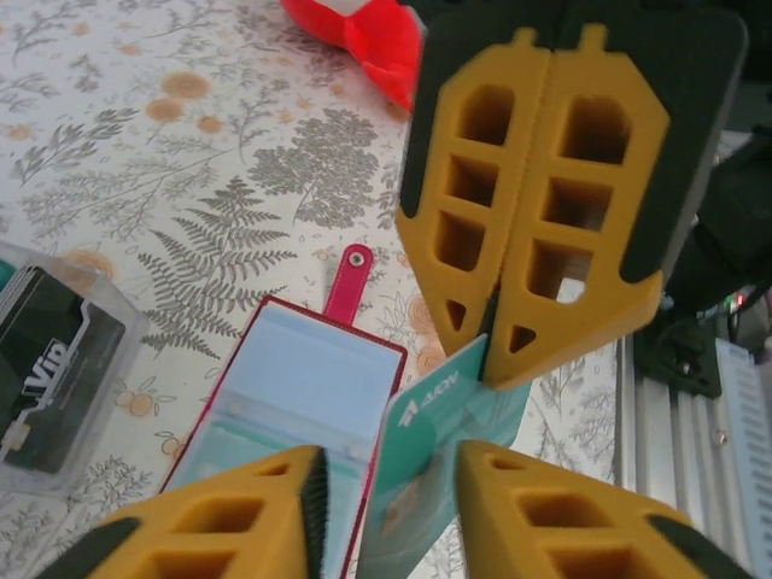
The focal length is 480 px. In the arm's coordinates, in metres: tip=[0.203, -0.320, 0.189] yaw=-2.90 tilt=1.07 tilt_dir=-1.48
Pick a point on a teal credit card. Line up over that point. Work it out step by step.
Teal credit card: pixel (425, 465)
Going straight down, the gripper lands at: (390, 466)
Error right in the image ≈ 0.005 m
Error up in the image ≈ -0.001 m
Image right, in the arm's axes = (cos(yaw), sin(yaw)) = (cos(-2.90), sin(-2.90)) = (-0.971, -0.239)
Image up, in the arm's axes = (-sin(yaw), cos(yaw)) = (0.239, -0.971)
Move = error right · image right + error up · image up = 0.005 · (-0.971, -0.239) + (-0.001) · (0.239, -0.971) = (-0.005, 0.000) m
New position = tip + move = (0.203, -0.320) + (-0.005, 0.000) = (0.198, -0.320) m
Distance to move = √((-0.005)² + 0.000²) = 0.005 m
Lined up to begin with (within 0.02 m)? 0.005 < 0.02, so yes
